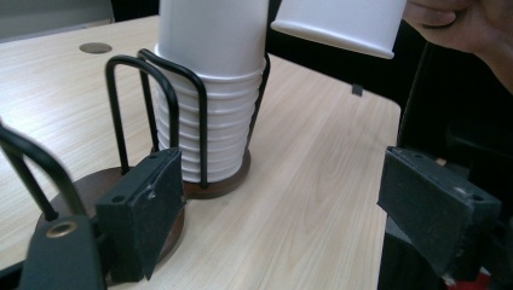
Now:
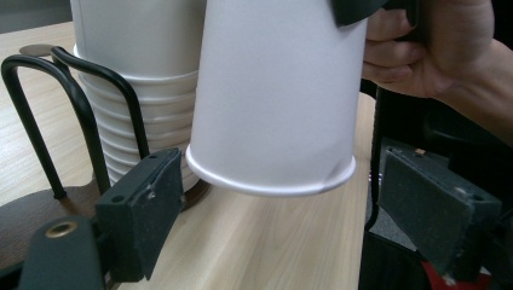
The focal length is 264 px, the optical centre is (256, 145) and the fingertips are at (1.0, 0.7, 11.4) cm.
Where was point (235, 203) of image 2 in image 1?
[271, 190]
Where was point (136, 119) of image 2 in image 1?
[202, 112]
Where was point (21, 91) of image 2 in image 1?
[114, 83]
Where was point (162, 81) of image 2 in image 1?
[229, 80]
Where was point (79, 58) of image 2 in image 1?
[162, 58]
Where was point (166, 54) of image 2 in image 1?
[235, 58]
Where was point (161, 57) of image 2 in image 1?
[231, 60]
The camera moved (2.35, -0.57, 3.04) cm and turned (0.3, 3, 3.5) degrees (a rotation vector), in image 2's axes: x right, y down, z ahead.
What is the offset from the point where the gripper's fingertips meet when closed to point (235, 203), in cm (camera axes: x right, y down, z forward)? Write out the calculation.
Same point in image 1: (271, 190)
Lens distortion: small
With the camera's turn undone = (271, 190) rotated by (-0.3, -3, -3.5) degrees = (260, 191)
Disparity in x = 260 - 235 = 25 px
Pixels from centre = 260 - 256 = 4 px
Depth = (focal length × move right - pixels from centre × move ahead) / disparity = (264 × 2.35 - 4 × 3.04) / 25 = (620.4 - 12.16) / 25 = 608.24 / 25 = 24.3 cm
Right of the camera = (x - centre x) × depth / focal length = (235 - 256) × 24.3 / 264 = -1.9 cm
Down from the camera = (y - centre y) × depth / focal length = (203 - 145) × 24.3 / 264 = 5.3 cm
Offset = (right, down, depth) - fingertips = (-1.9, 5.3, 24.3) - (1.0, 0.7, 11.4) = (-2.9, 4.6, 12.9) cm
Between the fingers? no
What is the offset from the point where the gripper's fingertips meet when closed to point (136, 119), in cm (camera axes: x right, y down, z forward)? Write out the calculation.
Same point in image 1: (202, 112)
Lens distortion: small
With the camera's turn undone = (202, 112) rotated by (-0.3, -3, -3.5) degrees = (186, 117)
Disparity in x = 186 - 136 = 50 px
Pixels from centre = 186 - 256 = -70 px
Depth = (focal length × move right - pixels from centre × move ahead) / disparity = (264 × 2.35 - (-70) × 3.04) / 50 = (620.4 - (-212.8)) / 50 = 833.2 / 50 = 16.7 cm
Right of the camera = (x - centre x) × depth / focal length = (136 - 256) × 16.7 / 264 = -7.6 cm
Down from the camera = (y - centre y) × depth / focal length = (119 - 145) × 16.7 / 264 = -1.6 cm
Offset = (right, down, depth) - fingertips = (-7.6, -1.6, 16.7) - (1.0, 0.7, 11.4) = (-8.6, -2.3, 5.3) cm
Between the fingers? no
